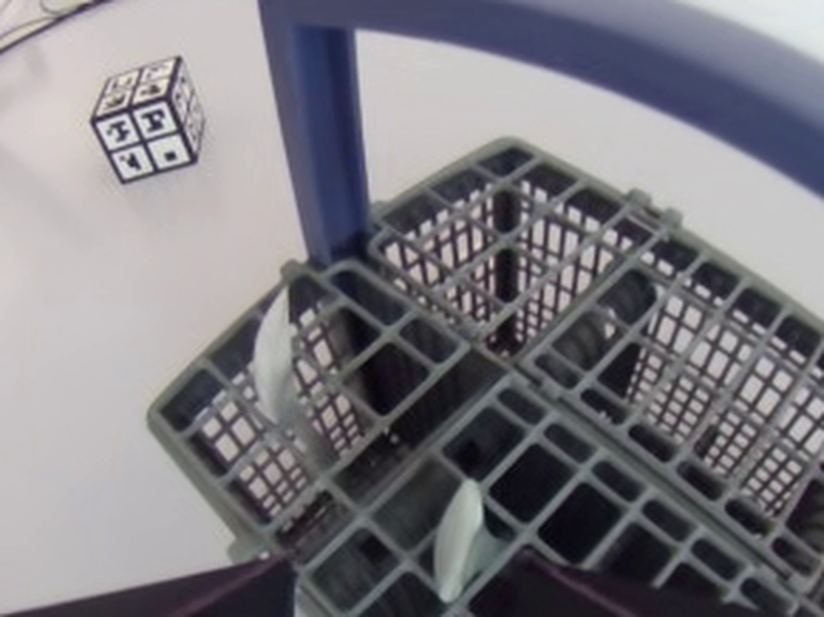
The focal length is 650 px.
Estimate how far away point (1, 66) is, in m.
0.603
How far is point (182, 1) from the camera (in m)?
0.592
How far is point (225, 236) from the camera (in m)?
0.366
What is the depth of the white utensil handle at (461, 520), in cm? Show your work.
True size ≈ 2.5 cm
Edge pixels: (440, 594), (473, 480)
Apparent size = √((473 − 440)² + (594 − 480)²) = 119 px
Depth = focal length × true size ÷ apparent size = 650 × 2.5 ÷ 119 = 13.7 cm
